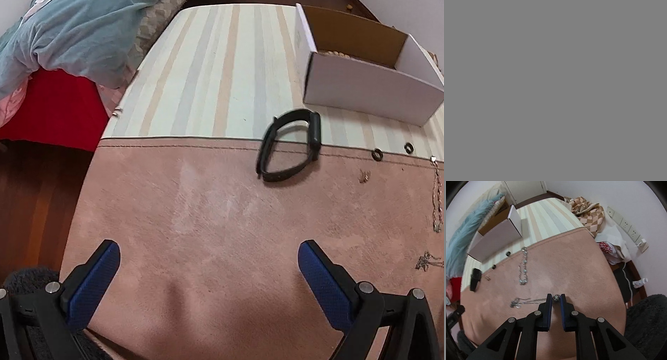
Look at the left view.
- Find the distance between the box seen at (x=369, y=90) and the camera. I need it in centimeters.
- 17.1 centimeters
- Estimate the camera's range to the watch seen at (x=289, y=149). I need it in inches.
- 7.8 inches
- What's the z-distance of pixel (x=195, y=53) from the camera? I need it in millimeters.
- 274 millimeters
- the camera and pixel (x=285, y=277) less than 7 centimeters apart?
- No
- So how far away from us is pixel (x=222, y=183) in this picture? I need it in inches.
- 7.7 inches
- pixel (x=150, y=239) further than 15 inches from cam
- No
